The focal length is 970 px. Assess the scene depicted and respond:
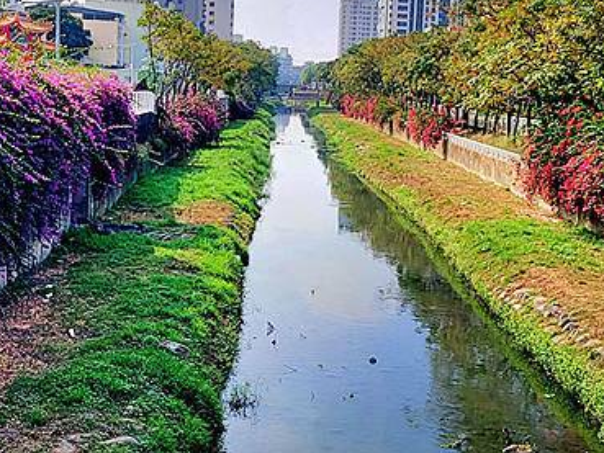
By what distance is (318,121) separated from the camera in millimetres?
76927

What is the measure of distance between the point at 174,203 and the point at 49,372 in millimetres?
12575

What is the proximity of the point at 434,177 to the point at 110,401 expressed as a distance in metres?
23.1

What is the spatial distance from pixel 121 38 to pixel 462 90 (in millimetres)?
47176

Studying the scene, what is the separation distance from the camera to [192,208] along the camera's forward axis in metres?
21.4

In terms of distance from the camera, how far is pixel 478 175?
3078 cm

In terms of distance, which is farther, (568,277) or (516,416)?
(568,277)

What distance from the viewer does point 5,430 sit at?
7.97 m

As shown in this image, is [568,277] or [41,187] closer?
[41,187]

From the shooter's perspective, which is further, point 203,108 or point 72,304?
point 203,108

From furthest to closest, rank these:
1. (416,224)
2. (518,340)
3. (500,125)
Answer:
1. (500,125)
2. (416,224)
3. (518,340)

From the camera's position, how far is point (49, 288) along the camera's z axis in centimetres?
1292

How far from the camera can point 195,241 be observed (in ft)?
56.9

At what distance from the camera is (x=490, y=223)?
67.9 feet

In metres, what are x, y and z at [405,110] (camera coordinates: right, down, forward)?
(5.34, -6.02, 49.92)

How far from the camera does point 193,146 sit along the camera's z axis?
3606 centimetres

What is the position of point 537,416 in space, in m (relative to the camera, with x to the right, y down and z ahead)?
(2.73, 2.20, 11.29)

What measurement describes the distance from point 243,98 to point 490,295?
53.6m

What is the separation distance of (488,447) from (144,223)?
408 inches

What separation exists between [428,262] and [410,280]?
2034 mm

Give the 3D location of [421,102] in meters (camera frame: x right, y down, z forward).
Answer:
(5.69, -5.93, 45.95)

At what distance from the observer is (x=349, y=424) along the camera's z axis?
1087 cm

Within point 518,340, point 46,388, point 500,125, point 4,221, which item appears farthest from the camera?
point 500,125
